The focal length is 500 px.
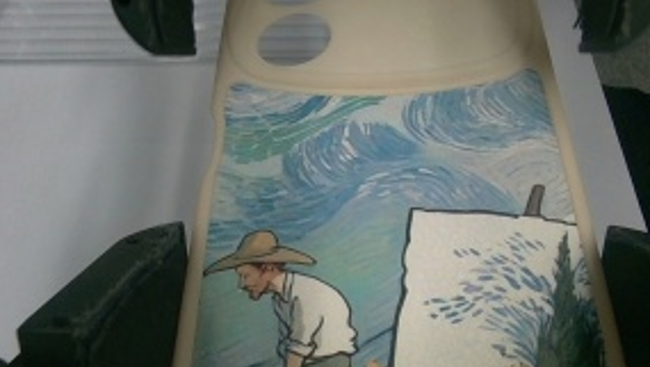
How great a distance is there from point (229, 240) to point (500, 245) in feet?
0.161

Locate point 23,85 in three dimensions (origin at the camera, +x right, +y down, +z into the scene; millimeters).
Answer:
(-171, -55, 293)

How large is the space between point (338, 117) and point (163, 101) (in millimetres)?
206

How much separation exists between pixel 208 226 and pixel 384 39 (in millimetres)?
59

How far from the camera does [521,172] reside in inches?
3.75

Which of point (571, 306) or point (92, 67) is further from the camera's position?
point (92, 67)

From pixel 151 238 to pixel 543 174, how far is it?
73 millimetres

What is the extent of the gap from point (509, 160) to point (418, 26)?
0.041 m

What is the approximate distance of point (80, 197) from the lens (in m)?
0.256

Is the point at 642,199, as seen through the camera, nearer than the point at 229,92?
No

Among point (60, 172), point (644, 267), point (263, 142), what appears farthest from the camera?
point (60, 172)

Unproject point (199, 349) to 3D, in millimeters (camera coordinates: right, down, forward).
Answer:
(-20, 27, 80)

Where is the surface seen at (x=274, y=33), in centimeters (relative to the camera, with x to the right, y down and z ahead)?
(-1.2, -3.5, 11.9)

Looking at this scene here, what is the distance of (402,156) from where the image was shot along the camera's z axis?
0.098 metres

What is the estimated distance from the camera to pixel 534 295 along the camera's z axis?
0.083 metres

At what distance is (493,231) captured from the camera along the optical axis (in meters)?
0.089

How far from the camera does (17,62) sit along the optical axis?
0.302 metres

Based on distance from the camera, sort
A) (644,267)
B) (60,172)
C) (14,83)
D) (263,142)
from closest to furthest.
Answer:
(644,267) → (263,142) → (60,172) → (14,83)

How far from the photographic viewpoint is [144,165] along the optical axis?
0.866 feet

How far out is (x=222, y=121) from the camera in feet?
0.343

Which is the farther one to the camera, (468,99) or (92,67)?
(92,67)

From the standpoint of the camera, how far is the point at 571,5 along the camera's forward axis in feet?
1.025
